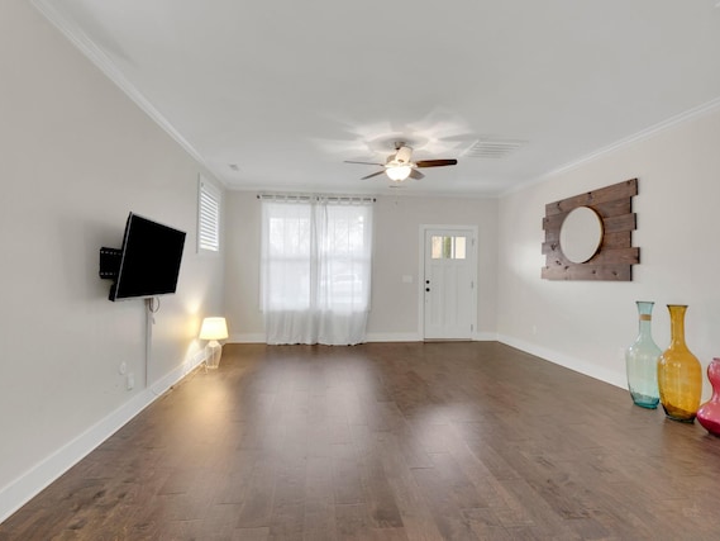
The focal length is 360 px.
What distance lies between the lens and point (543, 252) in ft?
17.5

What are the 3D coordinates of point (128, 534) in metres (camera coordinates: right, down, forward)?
(-1.08, 1.23, 1.64)

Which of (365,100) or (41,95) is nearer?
(41,95)

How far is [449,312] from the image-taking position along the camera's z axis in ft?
21.5

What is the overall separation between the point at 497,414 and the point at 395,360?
6.62 ft

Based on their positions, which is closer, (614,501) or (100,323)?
(614,501)

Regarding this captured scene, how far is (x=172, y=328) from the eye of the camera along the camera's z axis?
3.79 meters

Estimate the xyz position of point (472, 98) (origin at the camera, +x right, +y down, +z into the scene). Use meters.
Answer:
(0.92, -1.41, 2.99)

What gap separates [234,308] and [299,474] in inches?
168

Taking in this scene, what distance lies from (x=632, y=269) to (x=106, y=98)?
5.02 metres

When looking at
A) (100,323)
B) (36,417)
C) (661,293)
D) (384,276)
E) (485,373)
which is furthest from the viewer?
(384,276)

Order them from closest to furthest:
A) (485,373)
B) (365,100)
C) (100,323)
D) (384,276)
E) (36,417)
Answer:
(36,417), (100,323), (365,100), (485,373), (384,276)

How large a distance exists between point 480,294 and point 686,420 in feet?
12.0

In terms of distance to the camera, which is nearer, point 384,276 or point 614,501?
point 614,501

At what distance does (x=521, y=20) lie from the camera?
2.10 m

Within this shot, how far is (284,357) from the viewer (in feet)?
16.8

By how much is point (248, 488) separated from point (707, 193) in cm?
423

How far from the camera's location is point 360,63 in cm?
250

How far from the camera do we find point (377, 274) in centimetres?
634

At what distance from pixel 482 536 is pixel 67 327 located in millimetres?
2565

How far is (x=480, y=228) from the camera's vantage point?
21.7 feet

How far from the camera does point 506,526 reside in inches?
70.2

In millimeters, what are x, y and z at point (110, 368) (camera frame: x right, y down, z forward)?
(-1869, 730, 2630)
